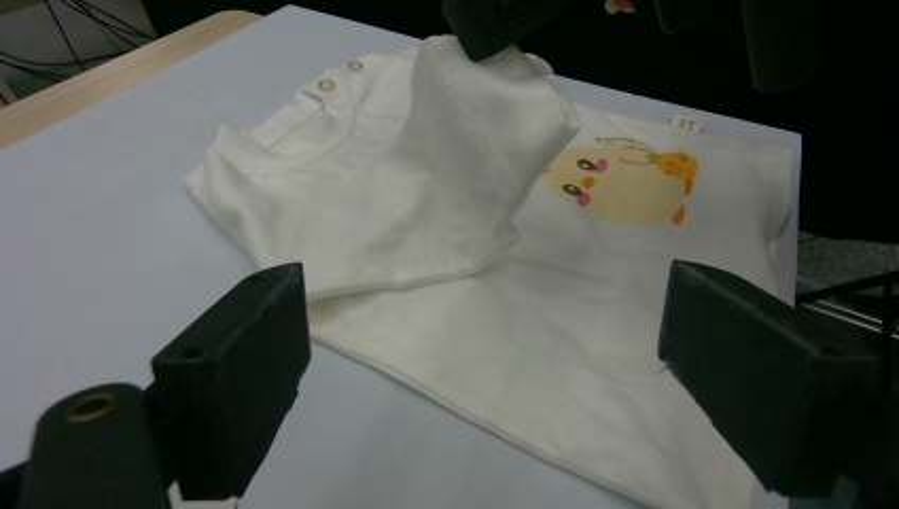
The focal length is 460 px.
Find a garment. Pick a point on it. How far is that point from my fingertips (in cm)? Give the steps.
Where the fingertips would meet: pixel (490, 281), depth ≈ 11.2 cm
Garment: pixel (497, 306), depth ≈ 24.1 cm
Forward = object depth − fingertip depth = 24.1 − 11.2 = 12.9 cm
Right of the fingertips ≈ 1.6 cm
Down from the fingertips ≈ 2.1 cm
Total distance = √(forward² + right² + down²) = √(12.9² + 1.6² + 2.1²) = 13.2 cm
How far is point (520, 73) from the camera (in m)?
0.174
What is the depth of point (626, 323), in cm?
23.5
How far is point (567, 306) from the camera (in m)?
0.241
